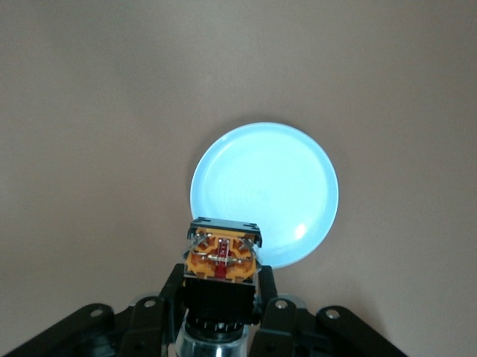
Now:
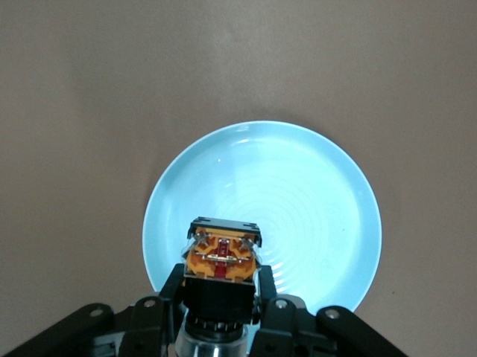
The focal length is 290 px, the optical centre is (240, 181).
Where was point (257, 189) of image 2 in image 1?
[252, 166]
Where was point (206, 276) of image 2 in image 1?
moved
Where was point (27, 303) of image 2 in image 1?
[133, 270]
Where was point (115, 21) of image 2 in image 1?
[139, 87]
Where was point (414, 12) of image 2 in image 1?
[323, 28]
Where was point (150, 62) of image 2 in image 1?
[166, 106]
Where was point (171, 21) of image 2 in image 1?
[173, 78]
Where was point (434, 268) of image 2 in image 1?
[379, 187]
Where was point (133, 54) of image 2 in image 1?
[155, 104]
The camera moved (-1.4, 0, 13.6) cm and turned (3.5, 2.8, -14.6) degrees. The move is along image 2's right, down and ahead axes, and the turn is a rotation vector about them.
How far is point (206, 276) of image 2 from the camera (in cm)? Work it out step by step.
Same point in image 1: it moved, so can't triangulate
Estimated depth ≈ 13.2 cm
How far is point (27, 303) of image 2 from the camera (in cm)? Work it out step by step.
Same point in image 1: (133, 270)
Lens distortion: small
Corrected for the turn = (133, 270) rotated by (-3.5, -2.8, 14.6) degrees = (92, 259)
Disparity in x = 92 − 27 = 65 px
Pixels from centre = 92 − 240 = -148 px
Depth = (focal length × move right − pixels from centre × move ahead) / disparity = (290 × (-1.4) − (-148) × 13.6) / 65 = (-406 − (-2012.8)) / 65 = 1606.8 / 65 = 24.7 cm
